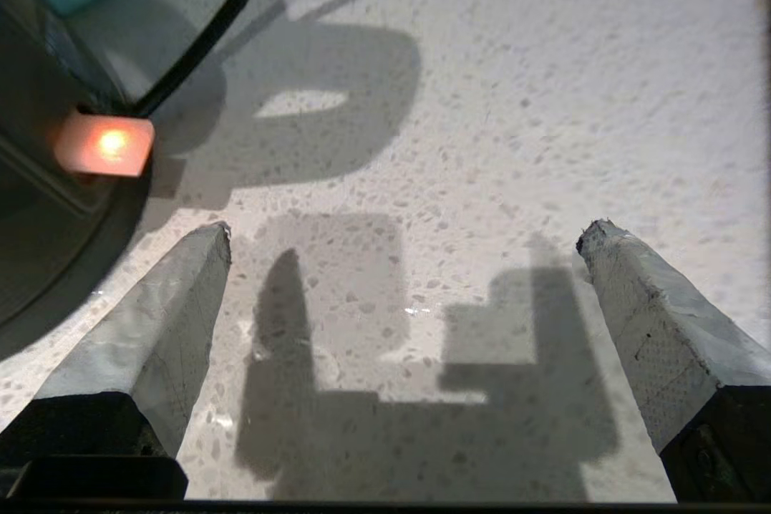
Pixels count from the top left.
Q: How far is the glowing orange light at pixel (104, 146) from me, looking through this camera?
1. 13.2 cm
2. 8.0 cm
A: 1
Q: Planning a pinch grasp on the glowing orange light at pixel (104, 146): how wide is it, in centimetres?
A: 1.7 cm
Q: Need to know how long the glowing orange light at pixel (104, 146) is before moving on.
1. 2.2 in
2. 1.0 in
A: 2
